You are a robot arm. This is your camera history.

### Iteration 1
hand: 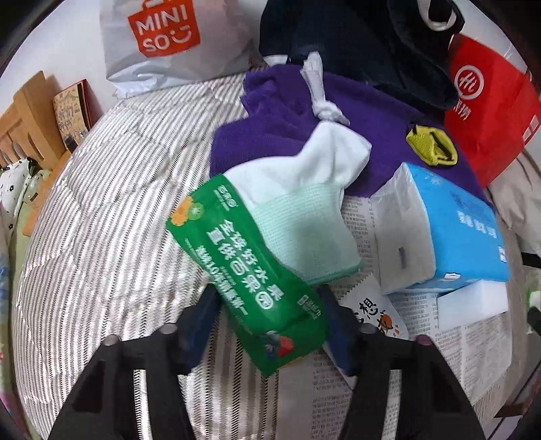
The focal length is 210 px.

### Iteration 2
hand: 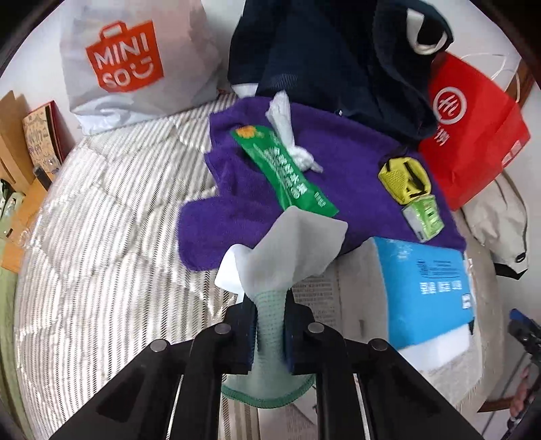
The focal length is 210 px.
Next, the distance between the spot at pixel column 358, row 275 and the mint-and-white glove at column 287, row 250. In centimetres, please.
approx. 7.8cm
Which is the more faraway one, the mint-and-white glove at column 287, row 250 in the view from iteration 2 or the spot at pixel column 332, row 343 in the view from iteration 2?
the mint-and-white glove at column 287, row 250 in the view from iteration 2
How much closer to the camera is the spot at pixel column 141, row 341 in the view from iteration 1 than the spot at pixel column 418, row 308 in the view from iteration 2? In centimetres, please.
5.0cm
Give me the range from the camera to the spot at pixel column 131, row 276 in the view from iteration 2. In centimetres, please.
approx. 14.3cm
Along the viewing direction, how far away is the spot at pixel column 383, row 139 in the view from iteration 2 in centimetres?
approx. 27.5cm
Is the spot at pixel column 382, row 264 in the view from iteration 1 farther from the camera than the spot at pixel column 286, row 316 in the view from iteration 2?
yes
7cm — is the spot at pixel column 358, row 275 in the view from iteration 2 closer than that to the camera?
no
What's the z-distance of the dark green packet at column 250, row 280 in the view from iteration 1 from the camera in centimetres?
approx. 10.4cm
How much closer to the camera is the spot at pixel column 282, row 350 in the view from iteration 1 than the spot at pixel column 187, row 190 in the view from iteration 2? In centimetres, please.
9.6cm
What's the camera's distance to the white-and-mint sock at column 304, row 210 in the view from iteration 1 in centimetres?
approx. 11.3cm
